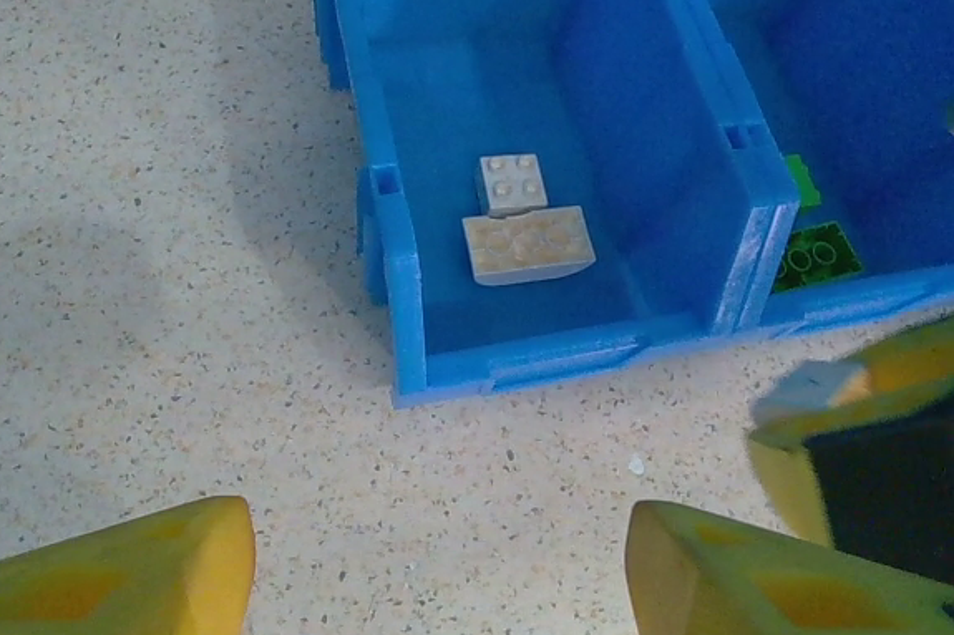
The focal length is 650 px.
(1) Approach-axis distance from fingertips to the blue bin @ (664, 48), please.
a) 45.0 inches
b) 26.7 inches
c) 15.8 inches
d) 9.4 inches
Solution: d
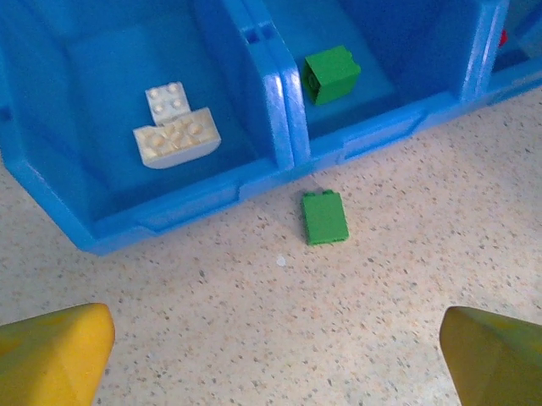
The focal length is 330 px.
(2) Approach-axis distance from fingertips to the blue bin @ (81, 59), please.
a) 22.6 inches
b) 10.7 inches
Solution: b
